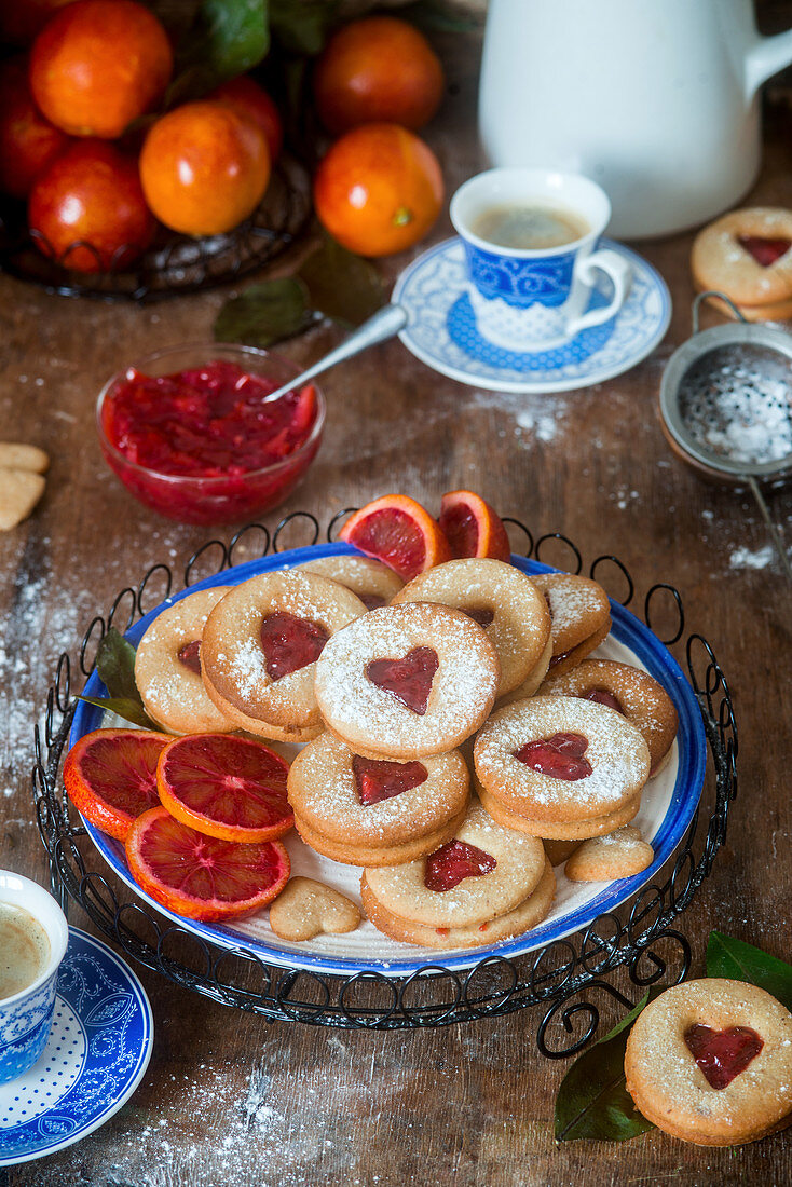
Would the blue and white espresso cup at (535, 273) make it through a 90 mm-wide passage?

Yes

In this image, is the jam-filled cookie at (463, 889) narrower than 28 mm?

No

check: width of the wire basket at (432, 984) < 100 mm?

No

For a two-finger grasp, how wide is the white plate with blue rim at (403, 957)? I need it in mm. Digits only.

190

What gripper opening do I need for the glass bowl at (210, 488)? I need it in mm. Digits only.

89

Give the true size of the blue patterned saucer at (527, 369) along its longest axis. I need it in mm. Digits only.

114

